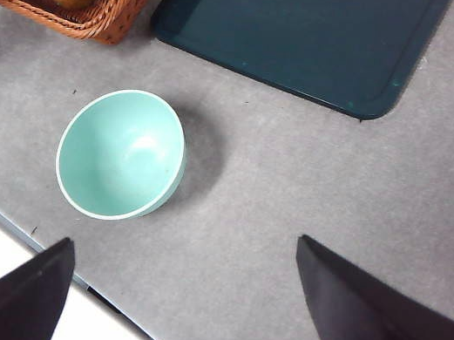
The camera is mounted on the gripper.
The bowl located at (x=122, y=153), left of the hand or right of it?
left
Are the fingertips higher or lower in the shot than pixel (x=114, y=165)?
lower
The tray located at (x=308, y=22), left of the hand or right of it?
right
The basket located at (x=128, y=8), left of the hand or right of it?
left
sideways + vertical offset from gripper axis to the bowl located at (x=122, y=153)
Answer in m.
left: 0.063 m, down: 0.069 m
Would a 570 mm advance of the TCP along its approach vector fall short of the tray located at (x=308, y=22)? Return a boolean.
false
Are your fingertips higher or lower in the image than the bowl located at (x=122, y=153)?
lower
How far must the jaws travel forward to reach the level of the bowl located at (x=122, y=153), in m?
0.262 m
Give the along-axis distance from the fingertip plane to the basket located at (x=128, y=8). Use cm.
34.4 cm
